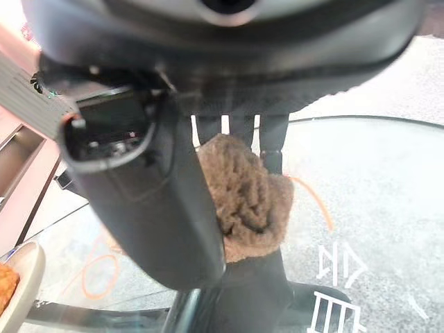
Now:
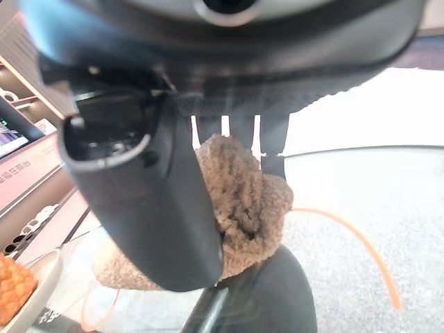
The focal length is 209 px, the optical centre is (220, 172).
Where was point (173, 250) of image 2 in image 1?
on the gripper
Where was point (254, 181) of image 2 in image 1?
moved
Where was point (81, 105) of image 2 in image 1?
on the gripper
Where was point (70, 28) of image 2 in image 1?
on the gripper
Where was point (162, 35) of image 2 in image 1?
on the gripper
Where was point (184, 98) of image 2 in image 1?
on the gripper
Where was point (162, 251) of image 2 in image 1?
on the gripper
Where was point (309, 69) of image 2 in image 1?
on the gripper
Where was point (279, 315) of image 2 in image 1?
hidden
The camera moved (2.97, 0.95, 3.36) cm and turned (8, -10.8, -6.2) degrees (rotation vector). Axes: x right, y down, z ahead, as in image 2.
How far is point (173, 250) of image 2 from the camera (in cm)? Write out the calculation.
In image 1: it moves with the camera, so can't triangulate
Depth ~ 7.2 cm
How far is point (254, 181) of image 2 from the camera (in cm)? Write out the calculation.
In image 1: it moved, so can't triangulate
Depth ~ 9.7 cm
